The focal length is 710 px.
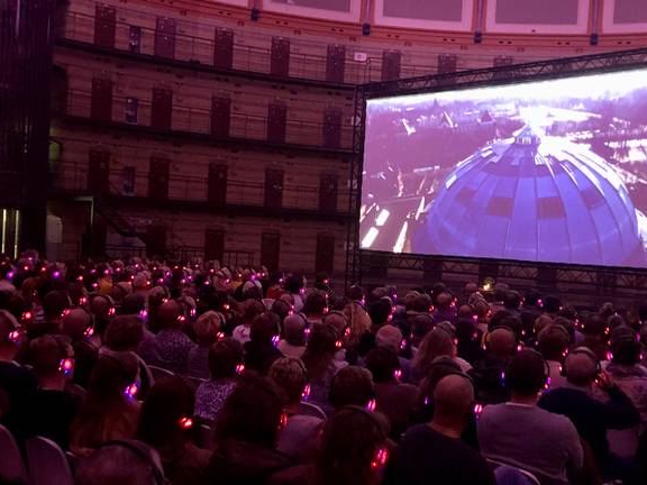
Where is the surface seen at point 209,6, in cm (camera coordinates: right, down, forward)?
(-511, -1061, 3188)

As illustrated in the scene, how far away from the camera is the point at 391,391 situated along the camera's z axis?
5340 mm

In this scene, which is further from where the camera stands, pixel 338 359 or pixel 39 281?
pixel 39 281

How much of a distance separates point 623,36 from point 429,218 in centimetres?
1427

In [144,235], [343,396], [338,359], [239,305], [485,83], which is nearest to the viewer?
[343,396]

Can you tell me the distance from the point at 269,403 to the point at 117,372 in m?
1.17

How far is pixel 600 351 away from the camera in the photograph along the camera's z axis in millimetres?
8006

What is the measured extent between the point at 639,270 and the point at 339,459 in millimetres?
17396

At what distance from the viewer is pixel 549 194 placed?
2010 centimetres

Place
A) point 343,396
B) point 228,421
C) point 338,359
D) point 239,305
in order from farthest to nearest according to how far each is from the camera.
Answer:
1. point 239,305
2. point 338,359
3. point 343,396
4. point 228,421

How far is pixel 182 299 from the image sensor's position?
908cm

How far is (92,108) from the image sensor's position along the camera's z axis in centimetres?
3003

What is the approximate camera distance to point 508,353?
624 centimetres

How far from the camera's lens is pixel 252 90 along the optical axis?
1293 inches

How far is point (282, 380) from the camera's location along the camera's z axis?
14.8ft

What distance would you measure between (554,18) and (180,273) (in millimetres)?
24098

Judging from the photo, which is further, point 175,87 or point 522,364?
point 175,87

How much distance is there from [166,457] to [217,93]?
30.2 meters

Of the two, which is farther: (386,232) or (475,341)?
(386,232)

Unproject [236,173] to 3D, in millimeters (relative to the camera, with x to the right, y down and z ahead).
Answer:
(-4044, -3210, 33006)

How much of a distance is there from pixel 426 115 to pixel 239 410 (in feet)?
70.6

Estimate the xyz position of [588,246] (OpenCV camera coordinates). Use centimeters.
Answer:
(725, 11, 1932)

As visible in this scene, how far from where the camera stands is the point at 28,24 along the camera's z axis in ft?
76.5
